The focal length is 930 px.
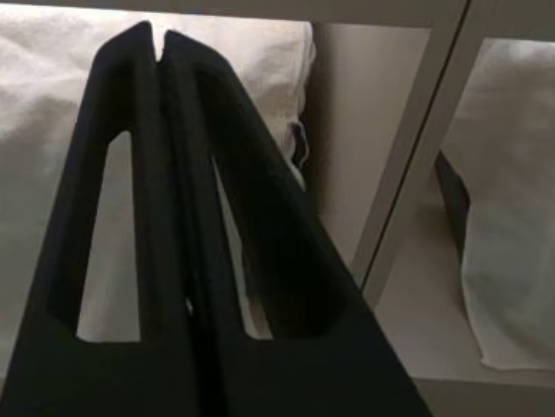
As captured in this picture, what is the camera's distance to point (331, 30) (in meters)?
0.837

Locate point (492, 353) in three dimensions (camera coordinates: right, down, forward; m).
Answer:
(0.186, 0.128, 0.919)

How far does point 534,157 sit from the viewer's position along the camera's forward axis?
2.893ft

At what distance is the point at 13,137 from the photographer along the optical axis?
76.8 centimetres

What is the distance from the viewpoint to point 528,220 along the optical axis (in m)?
0.895

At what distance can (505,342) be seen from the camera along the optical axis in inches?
36.36

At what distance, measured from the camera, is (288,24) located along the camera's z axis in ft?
2.687

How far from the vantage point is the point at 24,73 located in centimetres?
78.1

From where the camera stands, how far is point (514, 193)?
0.904 metres

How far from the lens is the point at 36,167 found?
77.8 centimetres

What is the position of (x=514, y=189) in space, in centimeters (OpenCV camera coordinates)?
(20.6, -2.1, 90.4)
